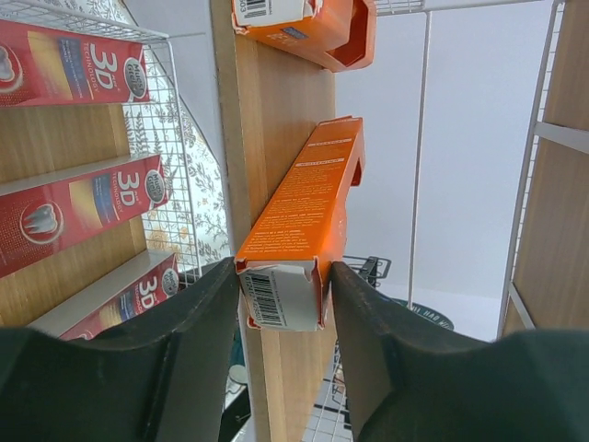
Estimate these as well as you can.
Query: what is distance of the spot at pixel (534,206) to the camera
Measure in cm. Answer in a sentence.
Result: The spot at pixel (534,206) lies at roughly 27.1 cm from the camera.
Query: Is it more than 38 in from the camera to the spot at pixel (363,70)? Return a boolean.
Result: false
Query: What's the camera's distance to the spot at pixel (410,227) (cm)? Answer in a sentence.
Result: The spot at pixel (410,227) has a depth from the camera of 67.7 cm.
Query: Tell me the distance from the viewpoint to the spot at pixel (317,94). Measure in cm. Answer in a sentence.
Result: Measured from the camera, the spot at pixel (317,94) is 24.7 cm away.
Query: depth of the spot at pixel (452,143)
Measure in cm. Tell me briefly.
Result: The depth of the spot at pixel (452,143) is 48.8 cm.
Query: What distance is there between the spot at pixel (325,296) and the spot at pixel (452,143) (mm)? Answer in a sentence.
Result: Taking depth into account, the spot at pixel (325,296) and the spot at pixel (452,143) are 433 mm apart.
